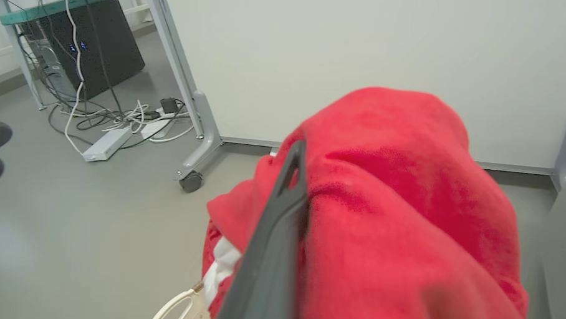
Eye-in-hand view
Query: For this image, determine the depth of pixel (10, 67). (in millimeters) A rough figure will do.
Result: The camera is 2355 millimeters from pixel (10, 67).
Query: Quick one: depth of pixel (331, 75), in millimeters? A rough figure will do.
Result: Around 728 millimeters.
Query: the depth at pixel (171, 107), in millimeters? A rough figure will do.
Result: 1420 millimeters.
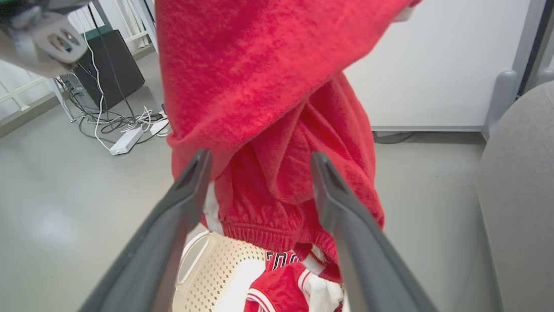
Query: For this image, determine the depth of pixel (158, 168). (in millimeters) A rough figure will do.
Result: The camera is 1015 millimeters from pixel (158, 168).
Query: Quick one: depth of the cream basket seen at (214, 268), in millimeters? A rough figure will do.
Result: Around 532 millimeters.
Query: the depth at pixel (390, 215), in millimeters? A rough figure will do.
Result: 637 millimeters.
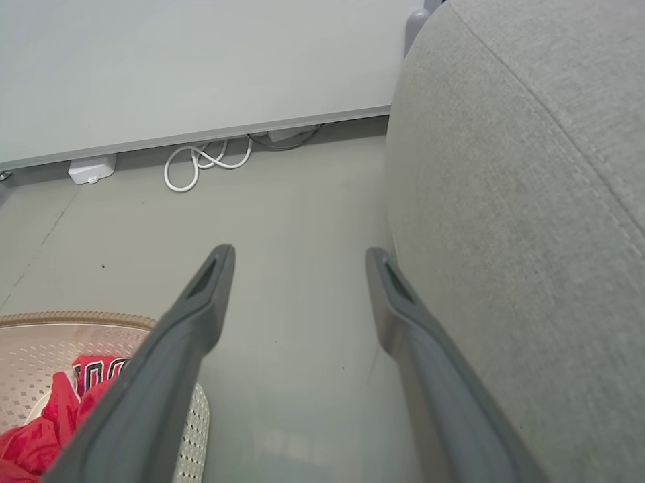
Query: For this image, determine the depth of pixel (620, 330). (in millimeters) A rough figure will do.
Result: The camera is 107 millimeters from pixel (620, 330).
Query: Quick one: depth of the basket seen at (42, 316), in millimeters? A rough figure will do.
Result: Around 314 millimeters.
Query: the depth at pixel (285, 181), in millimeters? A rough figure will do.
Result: 663 millimeters.
